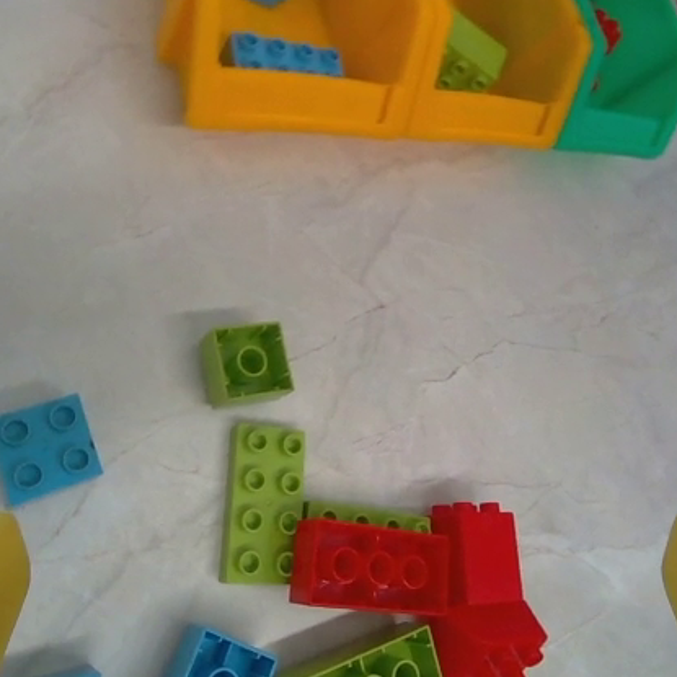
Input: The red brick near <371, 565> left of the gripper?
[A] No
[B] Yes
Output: A
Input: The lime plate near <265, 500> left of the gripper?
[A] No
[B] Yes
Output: B
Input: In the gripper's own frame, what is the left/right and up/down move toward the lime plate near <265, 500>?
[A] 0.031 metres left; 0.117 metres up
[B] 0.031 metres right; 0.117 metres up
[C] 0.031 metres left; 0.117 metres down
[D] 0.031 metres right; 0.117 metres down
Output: C
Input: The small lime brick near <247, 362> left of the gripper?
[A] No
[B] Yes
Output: B
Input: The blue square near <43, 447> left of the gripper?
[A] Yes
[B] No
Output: A
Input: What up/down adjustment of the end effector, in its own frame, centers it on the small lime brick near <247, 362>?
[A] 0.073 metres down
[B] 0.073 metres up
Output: A
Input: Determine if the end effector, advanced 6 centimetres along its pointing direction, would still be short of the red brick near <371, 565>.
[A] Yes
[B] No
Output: A
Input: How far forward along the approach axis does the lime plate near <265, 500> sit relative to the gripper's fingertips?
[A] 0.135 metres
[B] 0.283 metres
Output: A
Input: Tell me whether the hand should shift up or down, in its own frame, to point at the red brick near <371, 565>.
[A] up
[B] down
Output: B
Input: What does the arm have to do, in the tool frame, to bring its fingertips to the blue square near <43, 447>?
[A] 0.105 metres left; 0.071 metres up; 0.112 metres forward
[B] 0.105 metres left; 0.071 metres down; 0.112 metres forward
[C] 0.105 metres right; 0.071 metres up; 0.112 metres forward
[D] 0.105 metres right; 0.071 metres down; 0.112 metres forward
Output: B
